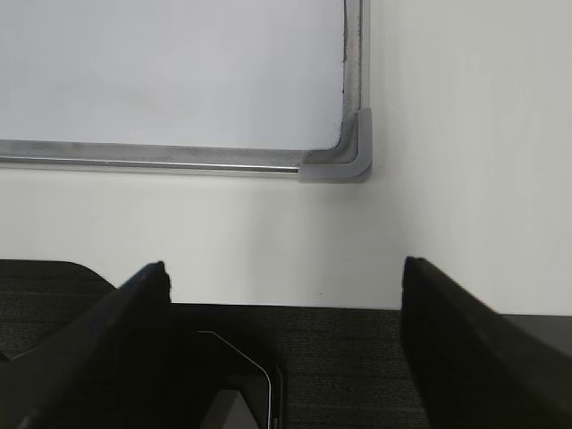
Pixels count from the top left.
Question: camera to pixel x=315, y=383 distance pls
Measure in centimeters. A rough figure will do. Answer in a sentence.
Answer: The camera is 99 cm from pixel x=315, y=383.

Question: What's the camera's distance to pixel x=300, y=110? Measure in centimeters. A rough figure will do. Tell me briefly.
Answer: About 29 cm from the camera.

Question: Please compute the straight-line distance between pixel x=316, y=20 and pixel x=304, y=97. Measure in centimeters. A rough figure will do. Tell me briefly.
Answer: Roughly 6 cm.

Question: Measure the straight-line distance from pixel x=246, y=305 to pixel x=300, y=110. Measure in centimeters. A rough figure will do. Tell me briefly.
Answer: Best guess: 13 cm.

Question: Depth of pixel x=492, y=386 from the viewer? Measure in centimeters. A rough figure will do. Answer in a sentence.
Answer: Its depth is about 7 cm.

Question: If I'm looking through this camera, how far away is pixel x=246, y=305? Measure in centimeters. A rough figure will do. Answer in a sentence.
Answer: Pixel x=246, y=305 sits about 28 cm away.

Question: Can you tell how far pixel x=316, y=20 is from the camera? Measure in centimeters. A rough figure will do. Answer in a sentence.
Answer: Pixel x=316, y=20 sits about 31 cm away.

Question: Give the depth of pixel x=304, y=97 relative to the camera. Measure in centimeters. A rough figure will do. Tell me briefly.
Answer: Roughly 30 cm.

